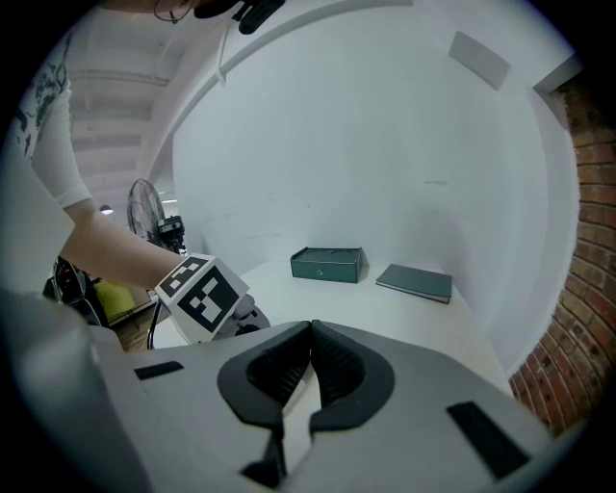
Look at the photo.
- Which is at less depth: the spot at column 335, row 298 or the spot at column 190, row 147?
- the spot at column 335, row 298
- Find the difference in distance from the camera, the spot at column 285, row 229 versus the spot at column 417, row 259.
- 254 mm
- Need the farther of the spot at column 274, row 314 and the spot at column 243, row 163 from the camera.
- the spot at column 243, row 163
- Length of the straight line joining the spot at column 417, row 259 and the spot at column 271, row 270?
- 647 mm
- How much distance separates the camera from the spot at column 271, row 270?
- 709 mm
